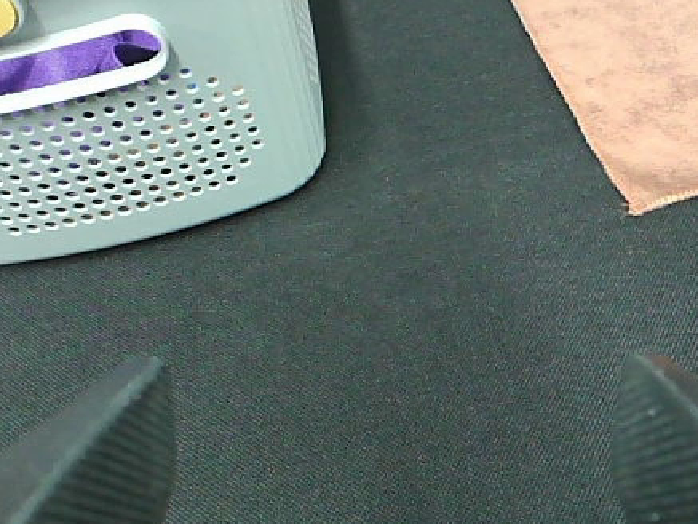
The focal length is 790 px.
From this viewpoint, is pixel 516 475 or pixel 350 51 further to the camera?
pixel 350 51

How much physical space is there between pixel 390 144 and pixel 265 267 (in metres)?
0.112

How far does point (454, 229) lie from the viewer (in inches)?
17.28

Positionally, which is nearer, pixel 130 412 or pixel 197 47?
pixel 130 412

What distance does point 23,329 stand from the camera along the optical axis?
44.3 cm

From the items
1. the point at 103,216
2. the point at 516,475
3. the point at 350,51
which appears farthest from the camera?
the point at 350,51

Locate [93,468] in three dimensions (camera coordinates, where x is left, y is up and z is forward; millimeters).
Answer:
(29, -24, 95)

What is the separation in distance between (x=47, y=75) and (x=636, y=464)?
1.219 ft

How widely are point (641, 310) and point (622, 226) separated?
54 mm

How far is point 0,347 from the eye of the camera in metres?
0.438

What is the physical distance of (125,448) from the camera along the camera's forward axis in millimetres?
104

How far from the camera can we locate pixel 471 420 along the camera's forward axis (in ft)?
1.219

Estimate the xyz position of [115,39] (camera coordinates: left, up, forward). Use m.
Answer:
(0.115, 0.110, 0.391)

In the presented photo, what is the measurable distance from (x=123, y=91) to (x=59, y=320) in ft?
0.458

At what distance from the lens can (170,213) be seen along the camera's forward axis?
0.444 meters

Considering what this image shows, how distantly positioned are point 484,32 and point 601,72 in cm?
8.7

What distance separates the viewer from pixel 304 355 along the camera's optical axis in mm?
406

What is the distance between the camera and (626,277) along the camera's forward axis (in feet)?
1.326

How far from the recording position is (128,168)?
0.414 meters

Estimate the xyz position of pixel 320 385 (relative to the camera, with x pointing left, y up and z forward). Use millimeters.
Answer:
(14, -61, 395)

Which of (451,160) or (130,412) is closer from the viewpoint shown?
(130,412)

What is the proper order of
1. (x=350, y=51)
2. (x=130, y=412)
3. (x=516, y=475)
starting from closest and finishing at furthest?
(x=130, y=412) → (x=516, y=475) → (x=350, y=51)

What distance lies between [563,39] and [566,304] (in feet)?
0.691
